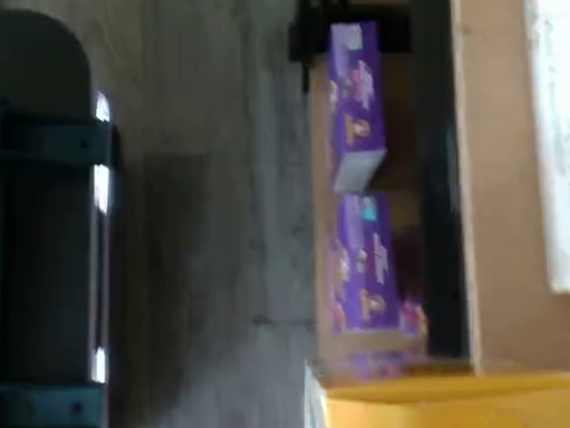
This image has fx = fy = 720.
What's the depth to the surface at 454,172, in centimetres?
about 30.7 cm

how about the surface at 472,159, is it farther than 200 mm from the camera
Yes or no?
yes

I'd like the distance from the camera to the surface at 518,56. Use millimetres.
about 299 mm

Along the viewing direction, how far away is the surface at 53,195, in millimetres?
about 679 mm

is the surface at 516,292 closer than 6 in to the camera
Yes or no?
no

